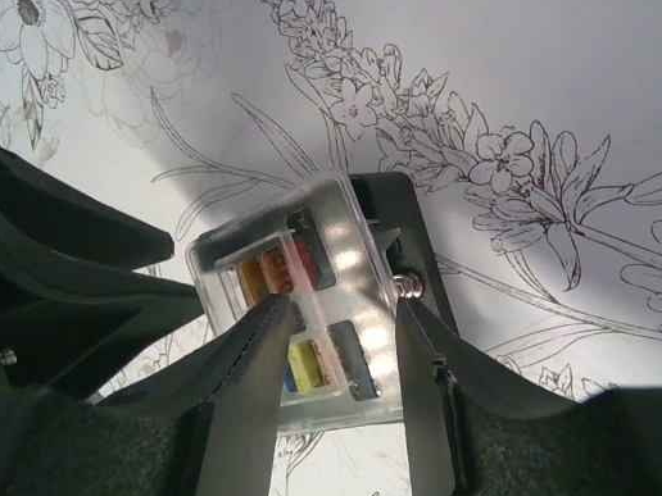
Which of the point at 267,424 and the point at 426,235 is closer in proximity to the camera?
the point at 267,424

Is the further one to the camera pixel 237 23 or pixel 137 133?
pixel 137 133

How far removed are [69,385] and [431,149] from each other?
0.155m

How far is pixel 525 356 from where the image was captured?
0.177 meters

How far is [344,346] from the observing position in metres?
0.170

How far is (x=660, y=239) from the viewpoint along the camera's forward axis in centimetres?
14.9

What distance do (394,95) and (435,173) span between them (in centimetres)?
3.3

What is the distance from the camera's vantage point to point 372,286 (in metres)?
0.161

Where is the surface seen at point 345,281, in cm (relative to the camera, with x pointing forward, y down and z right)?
(16.5, 1.1, 0.5)

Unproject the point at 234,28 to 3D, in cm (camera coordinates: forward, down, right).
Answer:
(22.3, -9.7, -4.3)

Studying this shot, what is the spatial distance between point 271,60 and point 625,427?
0.687 ft

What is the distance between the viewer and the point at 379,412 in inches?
6.66

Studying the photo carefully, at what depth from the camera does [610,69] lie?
5.85 inches

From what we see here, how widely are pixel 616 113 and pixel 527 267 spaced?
0.184 ft

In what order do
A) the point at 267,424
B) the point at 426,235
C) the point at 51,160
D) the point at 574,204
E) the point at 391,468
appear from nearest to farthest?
the point at 267,424
the point at 574,204
the point at 426,235
the point at 391,468
the point at 51,160

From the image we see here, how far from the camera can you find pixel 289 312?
14.2cm

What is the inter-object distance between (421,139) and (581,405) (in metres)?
0.155

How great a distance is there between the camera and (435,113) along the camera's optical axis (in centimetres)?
18.0

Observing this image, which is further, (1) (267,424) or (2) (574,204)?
(2) (574,204)

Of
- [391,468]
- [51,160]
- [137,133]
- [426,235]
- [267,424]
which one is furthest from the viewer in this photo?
[51,160]

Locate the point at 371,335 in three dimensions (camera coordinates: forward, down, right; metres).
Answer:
(0.164, 0.028, 0.013)

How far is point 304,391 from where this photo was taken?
0.183 m

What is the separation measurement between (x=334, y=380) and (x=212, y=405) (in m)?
0.111
